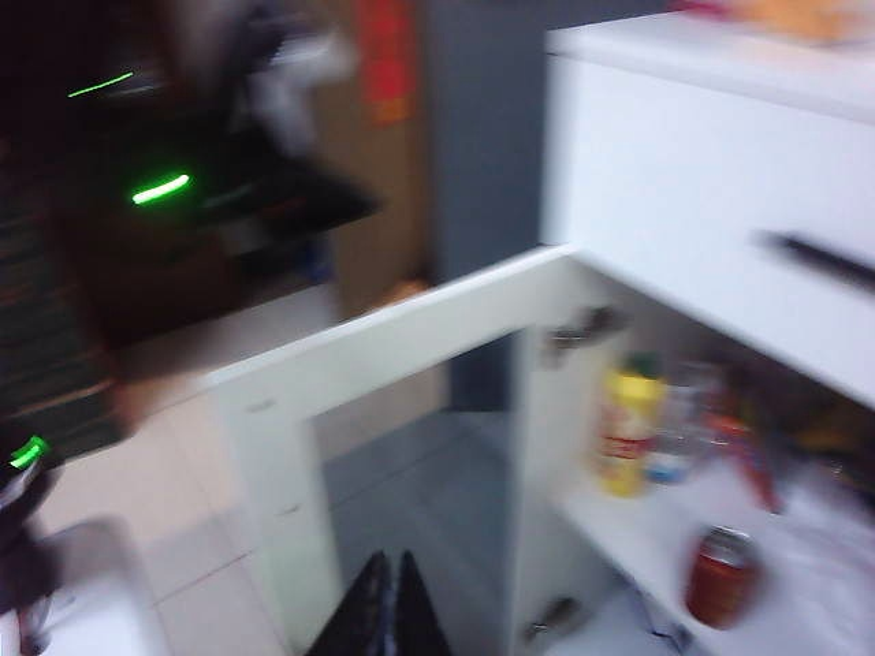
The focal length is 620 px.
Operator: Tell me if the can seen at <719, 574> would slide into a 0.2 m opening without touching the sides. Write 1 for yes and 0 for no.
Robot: 1
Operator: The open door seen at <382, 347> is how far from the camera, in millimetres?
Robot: Approximately 551 mm
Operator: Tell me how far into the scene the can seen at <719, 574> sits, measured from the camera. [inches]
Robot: Approximately 26.5 in
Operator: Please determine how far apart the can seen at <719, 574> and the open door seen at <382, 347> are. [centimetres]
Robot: Approximately 44.8 cm
